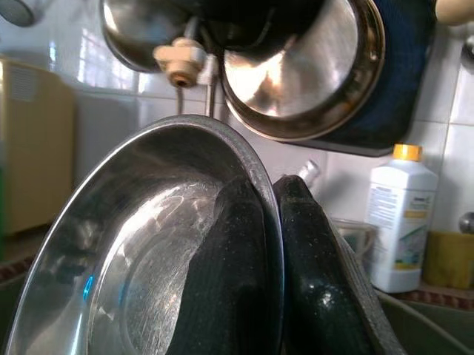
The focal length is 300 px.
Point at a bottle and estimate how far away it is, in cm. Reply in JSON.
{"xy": [404, 185], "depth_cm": 43.5}
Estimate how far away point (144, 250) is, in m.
0.17
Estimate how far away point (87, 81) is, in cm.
61.2
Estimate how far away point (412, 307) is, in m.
0.45
